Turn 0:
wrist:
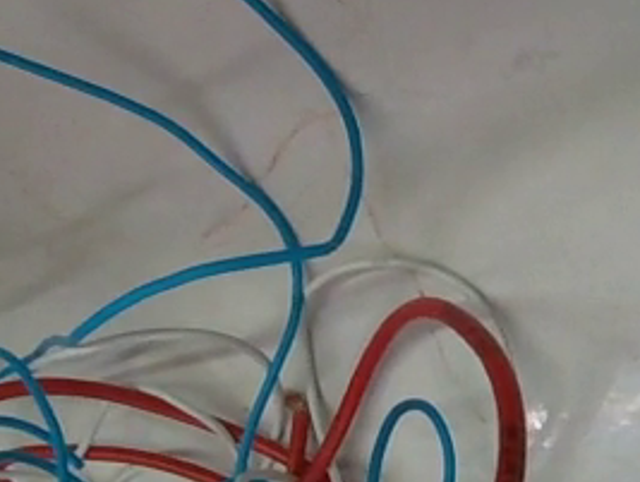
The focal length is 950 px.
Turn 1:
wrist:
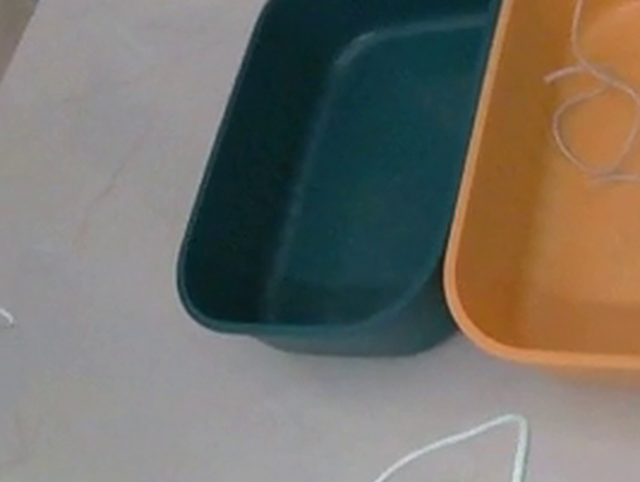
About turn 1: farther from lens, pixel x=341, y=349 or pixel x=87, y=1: pixel x=87, y=1
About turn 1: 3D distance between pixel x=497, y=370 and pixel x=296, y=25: 25.7 cm
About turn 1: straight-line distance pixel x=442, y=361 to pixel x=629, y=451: 11.1 cm
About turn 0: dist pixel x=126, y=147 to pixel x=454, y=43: 6.9 cm
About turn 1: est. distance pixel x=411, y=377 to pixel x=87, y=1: 50.5 cm
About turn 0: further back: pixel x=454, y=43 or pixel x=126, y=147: pixel x=126, y=147
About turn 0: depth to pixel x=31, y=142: 19.0 cm
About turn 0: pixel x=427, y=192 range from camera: 14.8 cm
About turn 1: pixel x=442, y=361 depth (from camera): 47.4 cm
